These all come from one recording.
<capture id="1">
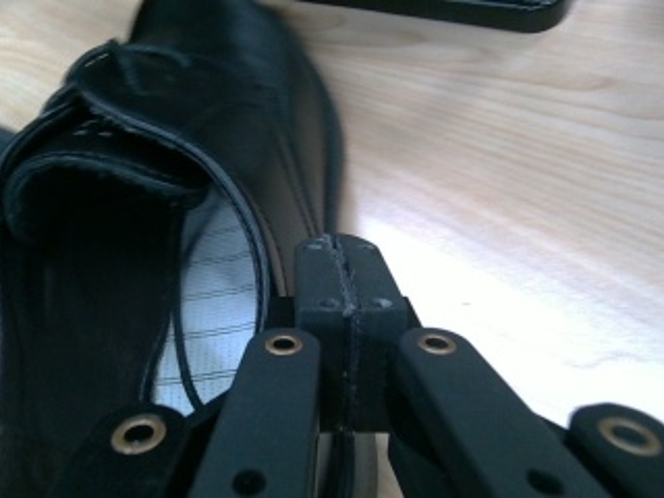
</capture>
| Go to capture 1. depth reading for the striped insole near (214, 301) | 0.194 metres |
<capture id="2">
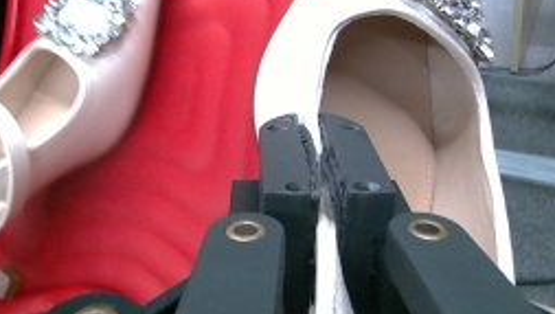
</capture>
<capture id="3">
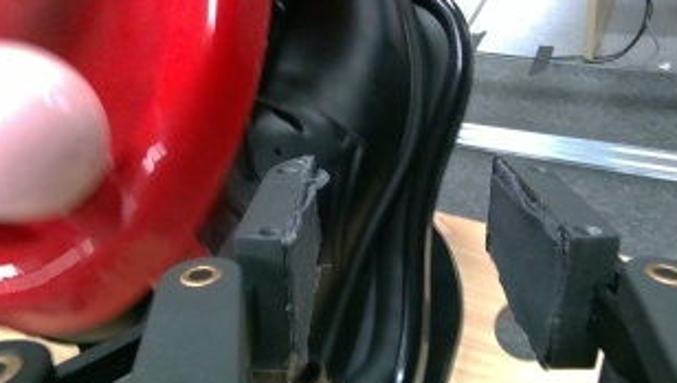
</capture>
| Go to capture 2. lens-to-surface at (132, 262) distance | 0.258 metres |
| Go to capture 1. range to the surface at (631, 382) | 0.141 metres |
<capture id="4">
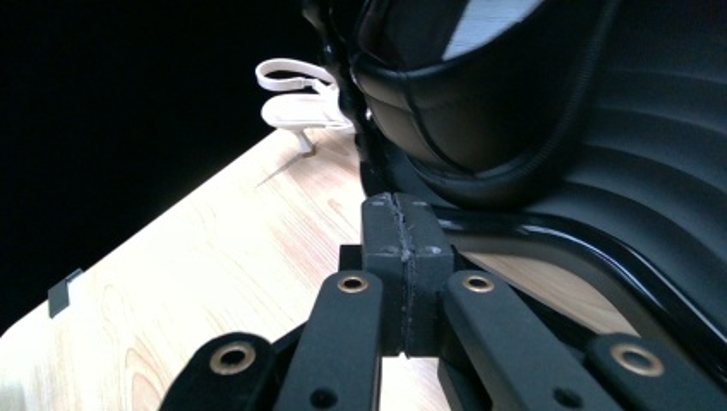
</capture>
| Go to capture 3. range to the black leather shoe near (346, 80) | 0.250 metres |
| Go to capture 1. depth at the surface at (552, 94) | 0.190 metres |
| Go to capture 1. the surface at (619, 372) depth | 0.142 metres |
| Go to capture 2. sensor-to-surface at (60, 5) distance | 0.244 metres |
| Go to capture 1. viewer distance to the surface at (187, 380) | 0.184 metres |
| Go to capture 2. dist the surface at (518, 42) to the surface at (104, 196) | 1.558 metres |
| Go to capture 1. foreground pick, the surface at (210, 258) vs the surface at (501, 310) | the surface at (501, 310) |
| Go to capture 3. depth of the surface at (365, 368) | 0.269 metres |
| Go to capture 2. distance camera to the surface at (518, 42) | 1.507 metres |
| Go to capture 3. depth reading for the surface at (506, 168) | 0.099 metres |
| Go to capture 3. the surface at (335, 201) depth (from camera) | 0.237 metres |
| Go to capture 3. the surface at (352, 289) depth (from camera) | 0.260 metres |
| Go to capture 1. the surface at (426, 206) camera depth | 0.184 metres |
